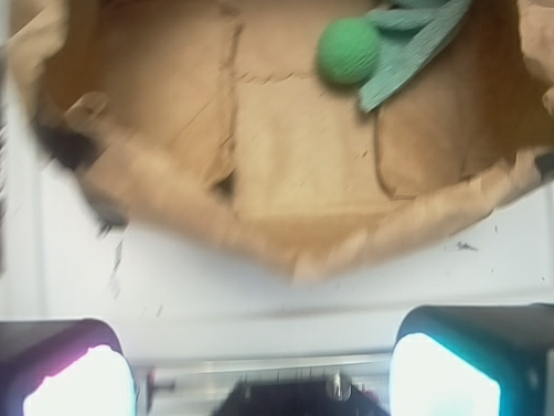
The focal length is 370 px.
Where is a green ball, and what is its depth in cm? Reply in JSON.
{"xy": [347, 52], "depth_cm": 22.5}
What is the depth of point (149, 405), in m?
0.226
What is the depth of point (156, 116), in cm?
25.7
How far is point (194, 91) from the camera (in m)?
0.259
